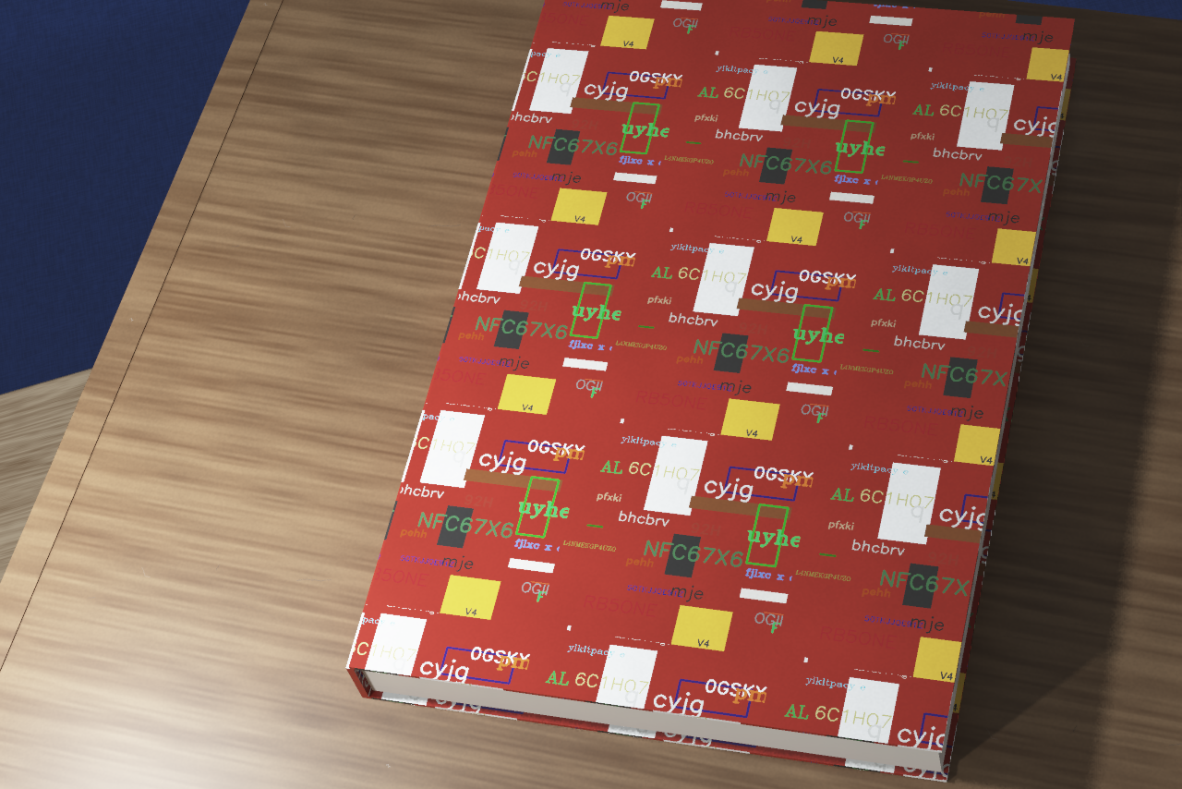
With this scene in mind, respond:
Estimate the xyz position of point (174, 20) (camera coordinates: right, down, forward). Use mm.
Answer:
(-387, -348, 2602)

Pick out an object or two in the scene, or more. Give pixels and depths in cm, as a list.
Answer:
- book (730, 381): 72.5 cm

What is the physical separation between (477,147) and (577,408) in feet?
0.357

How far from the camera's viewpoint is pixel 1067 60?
76.0 centimetres

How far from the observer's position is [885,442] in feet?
2.323

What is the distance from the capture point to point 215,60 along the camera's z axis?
2.568 m

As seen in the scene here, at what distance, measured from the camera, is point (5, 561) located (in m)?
1.250

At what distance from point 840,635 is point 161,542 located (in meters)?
0.191

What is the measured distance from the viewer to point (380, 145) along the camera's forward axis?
809 millimetres

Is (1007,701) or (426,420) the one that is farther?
(426,420)

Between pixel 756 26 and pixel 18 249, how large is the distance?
1797 millimetres

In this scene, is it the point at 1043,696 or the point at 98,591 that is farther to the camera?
the point at 98,591

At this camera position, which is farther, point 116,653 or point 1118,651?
point 116,653

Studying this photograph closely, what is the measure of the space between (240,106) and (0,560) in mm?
482

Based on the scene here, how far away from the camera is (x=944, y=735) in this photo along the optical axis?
664mm

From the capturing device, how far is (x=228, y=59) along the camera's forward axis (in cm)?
83.6

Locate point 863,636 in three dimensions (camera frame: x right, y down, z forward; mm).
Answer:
(66, 59, 681)

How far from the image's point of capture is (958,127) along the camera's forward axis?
0.755m
